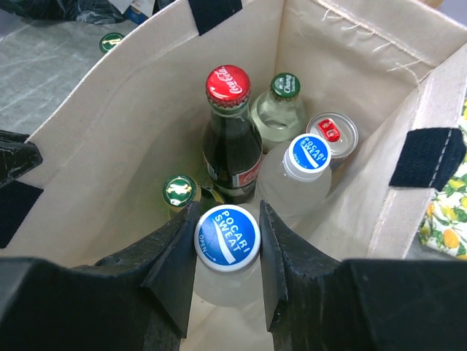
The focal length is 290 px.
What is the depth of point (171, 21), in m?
0.18
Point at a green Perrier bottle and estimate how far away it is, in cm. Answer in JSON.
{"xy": [180, 189], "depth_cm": 21.1}
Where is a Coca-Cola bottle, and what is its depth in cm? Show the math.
Pixel: (232, 150)
Opposite edges: (204, 134), (259, 134)
Apparent size = 259 - 204 = 55 px
Actual size ≈ 4.5 cm
Depth = focal length · actual size / apparent size = 290 · 4.5 / 55 = 23.7 cm
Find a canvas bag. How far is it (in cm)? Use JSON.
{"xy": [381, 62], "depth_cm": 21.4}
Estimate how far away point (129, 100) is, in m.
0.20
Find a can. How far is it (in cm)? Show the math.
Pixel: (338, 129)
Opposite edges: (320, 114), (349, 155)
Apparent size = √((349 - 320)² + (155 - 114)²) = 50 px
Actual size ≈ 5.1 cm
Depth = focal length · actual size / apparent size = 290 · 5.1 / 50 = 29.6 cm
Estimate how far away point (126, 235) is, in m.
0.29
